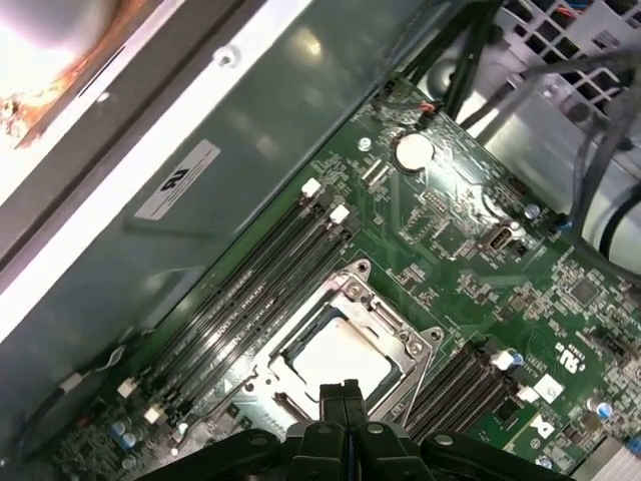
### So how far away from us is the green motherboard located at (481, 251) in this picture?
A) 22 cm B) 11 cm
A) 22 cm

### What's the distance from my viewpoint to the point at (347, 174)?
A) 23 cm B) 48 cm
A) 23 cm

### What is the Euclidean distance between the green motherboard located at (481, 251) and the point at (342, 361)?
A) 10 cm B) 44 cm C) 21 cm
A) 10 cm

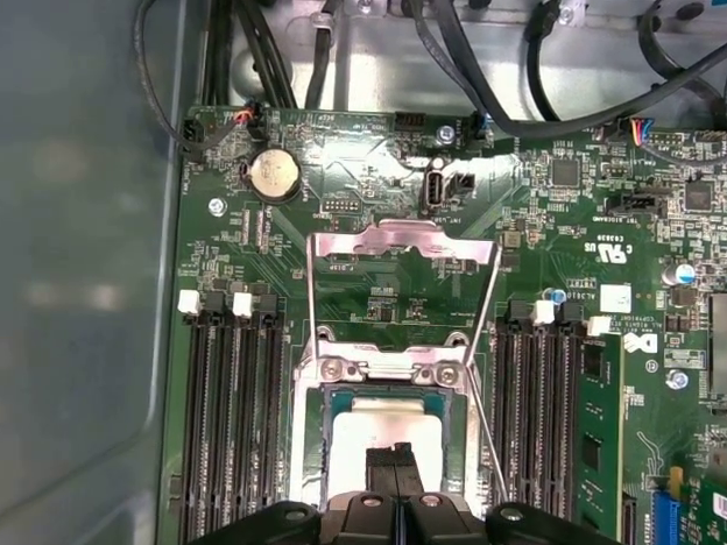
### So how far away from us is the cpu located at (365, 431) in this picture?
A) 18 cm B) 142 cm C) 71 cm D) 36 cm
A) 18 cm

### What's the distance from my viewpoint to the point at (461, 270)?
A) 19 cm B) 40 cm C) 28 cm D) 57 cm
A) 19 cm

### What is the Euclidean distance between the point at (12, 482) and the point at (311, 179)?
A) 14 cm B) 29 cm
A) 14 cm

